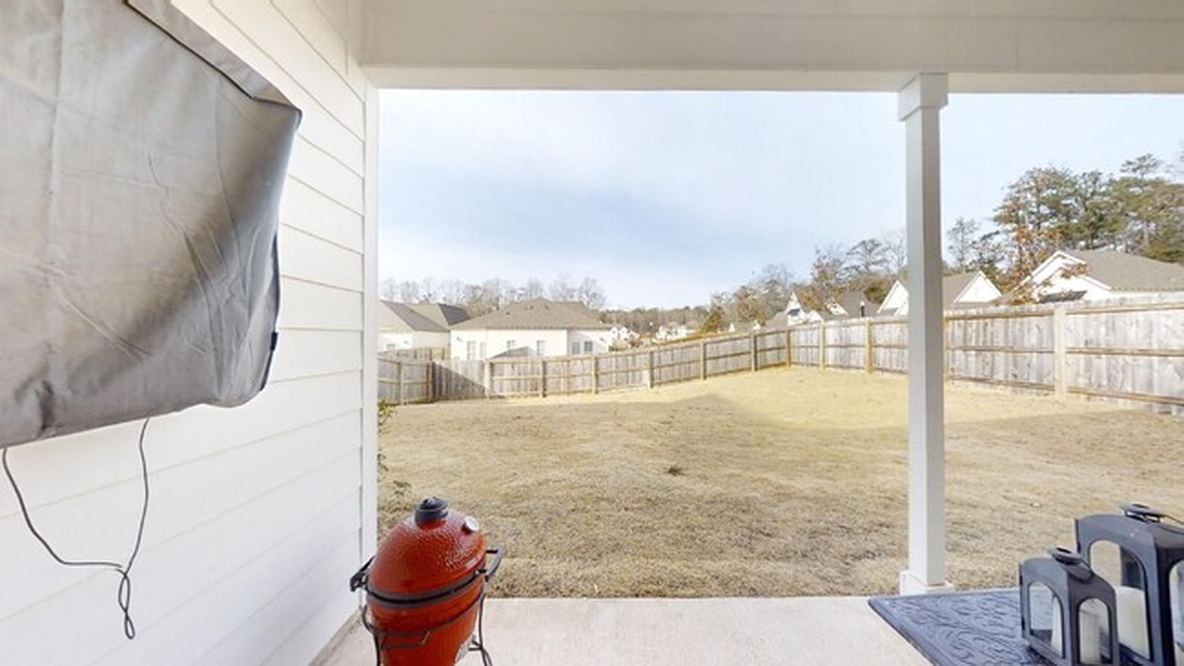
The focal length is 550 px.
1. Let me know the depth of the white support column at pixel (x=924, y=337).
around 2.68 meters
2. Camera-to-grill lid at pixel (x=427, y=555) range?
around 2.04 meters
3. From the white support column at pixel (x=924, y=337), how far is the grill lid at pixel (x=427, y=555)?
around 2.46 meters
